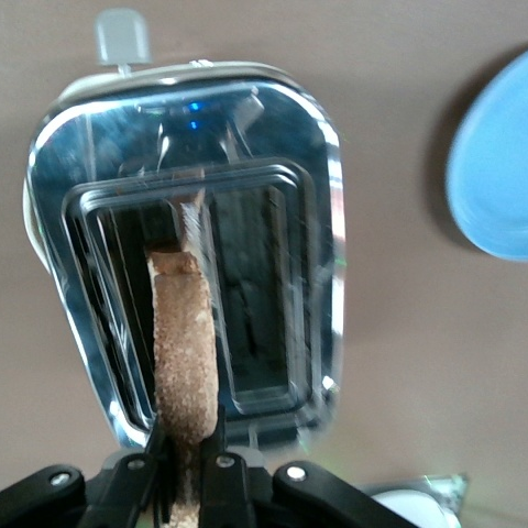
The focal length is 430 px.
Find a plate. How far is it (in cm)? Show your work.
Location: (507, 160)
Opposite edges: (507, 67), (507, 257)
Size in the image = 257 − 67 = 190 px
Physical size ≈ 17.6 cm
Depth = focal length × physical size / size in the image = 430 × 17.6 / 190 = 39.8 cm
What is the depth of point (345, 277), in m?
0.436
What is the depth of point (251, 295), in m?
0.246
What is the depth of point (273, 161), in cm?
19.5
